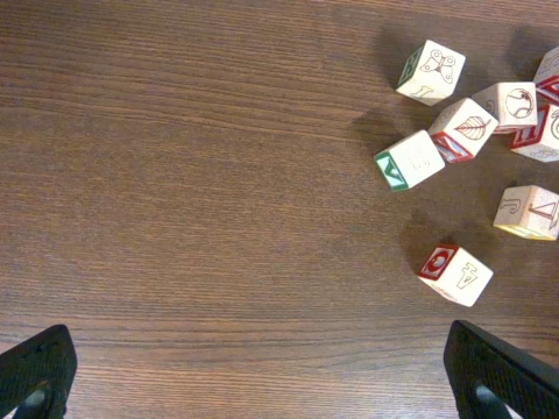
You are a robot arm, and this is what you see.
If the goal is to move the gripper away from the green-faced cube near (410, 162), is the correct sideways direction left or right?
left
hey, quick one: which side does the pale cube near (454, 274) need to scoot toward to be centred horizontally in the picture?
left
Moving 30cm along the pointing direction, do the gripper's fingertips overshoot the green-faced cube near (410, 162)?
yes
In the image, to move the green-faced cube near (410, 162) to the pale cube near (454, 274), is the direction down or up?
down
